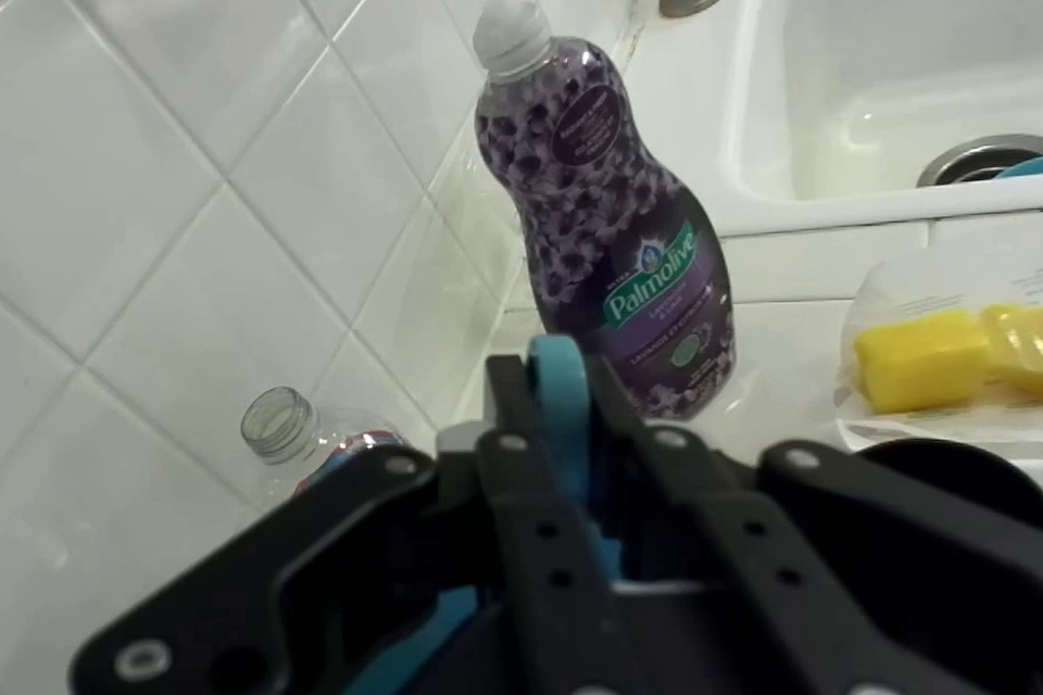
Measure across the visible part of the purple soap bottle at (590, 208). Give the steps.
Real span: about 7.6 cm
Edges: (521, 233), (677, 177)
Span in pixels = sqrt((677 - 521)^2 + (233 - 177)^2) = 166 px
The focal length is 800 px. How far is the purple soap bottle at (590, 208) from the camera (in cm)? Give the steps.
Distance = focal length * real span / span in pixels = 800 * 7.6 / 166 = 36.6 cm
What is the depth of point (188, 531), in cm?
36.0
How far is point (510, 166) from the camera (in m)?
0.332
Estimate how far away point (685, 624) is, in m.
0.090
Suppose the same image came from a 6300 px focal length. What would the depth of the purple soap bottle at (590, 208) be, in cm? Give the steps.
Distance = focal length * real span / span in pixels = 6300 * 7.6 / 166 = 288.4 cm
